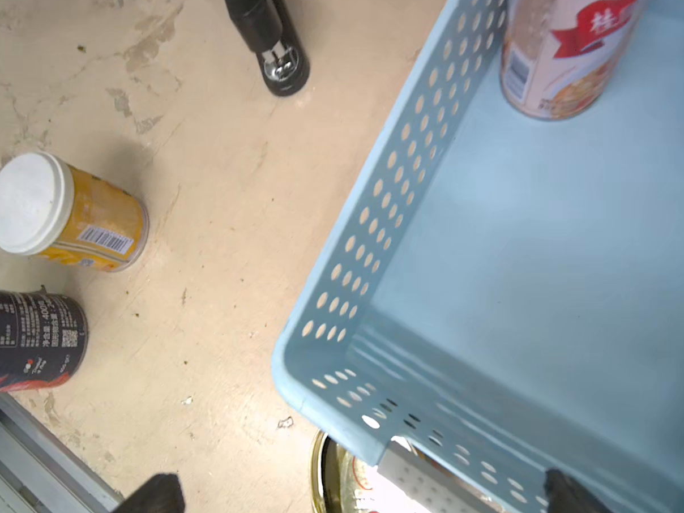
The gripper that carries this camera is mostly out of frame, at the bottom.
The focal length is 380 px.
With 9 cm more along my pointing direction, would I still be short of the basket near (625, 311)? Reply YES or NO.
YES
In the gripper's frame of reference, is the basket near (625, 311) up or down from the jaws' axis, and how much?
down by 2.3 cm
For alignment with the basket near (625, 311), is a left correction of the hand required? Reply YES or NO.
NO
